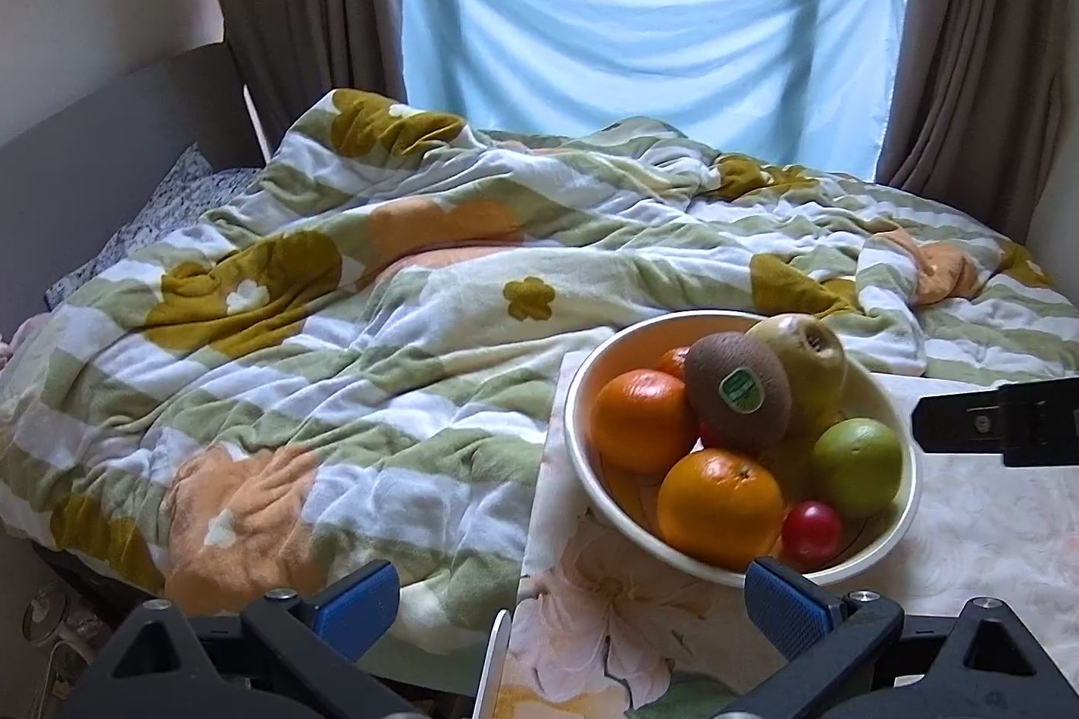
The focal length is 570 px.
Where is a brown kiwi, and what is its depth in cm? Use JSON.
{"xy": [737, 387], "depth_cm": 24.6}
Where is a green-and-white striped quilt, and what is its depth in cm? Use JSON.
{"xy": [316, 383], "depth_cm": 63.3}
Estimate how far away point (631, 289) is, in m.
0.711
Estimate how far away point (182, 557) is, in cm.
48.2
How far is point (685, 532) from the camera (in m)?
0.235
